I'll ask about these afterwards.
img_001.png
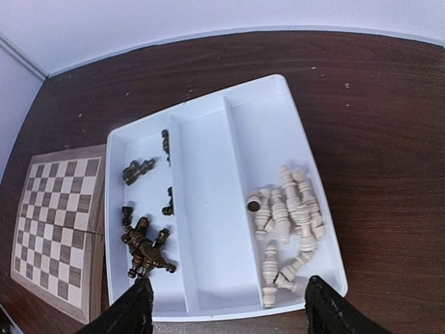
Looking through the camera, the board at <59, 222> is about 0.323 meters away.
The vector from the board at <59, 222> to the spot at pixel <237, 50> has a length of 0.429 meters.
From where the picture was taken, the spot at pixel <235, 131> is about 0.307 meters away.
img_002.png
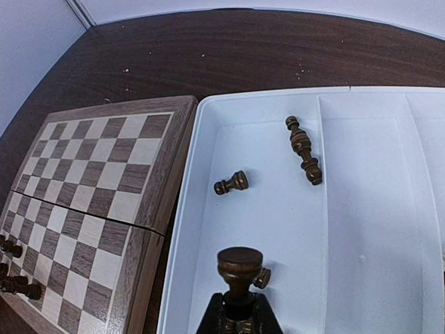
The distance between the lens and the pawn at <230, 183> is 0.213 meters.
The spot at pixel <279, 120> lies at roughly 0.237 meters from the camera.
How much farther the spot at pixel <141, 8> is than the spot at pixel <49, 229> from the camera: 0.278 meters.
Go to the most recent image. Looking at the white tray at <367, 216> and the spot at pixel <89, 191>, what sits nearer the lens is the white tray at <367, 216>.
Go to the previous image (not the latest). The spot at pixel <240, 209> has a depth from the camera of 0.275 meters.
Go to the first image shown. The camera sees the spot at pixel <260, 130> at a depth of 0.303 meters.
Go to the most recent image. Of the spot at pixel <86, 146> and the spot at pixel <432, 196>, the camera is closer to the spot at pixel <432, 196>.
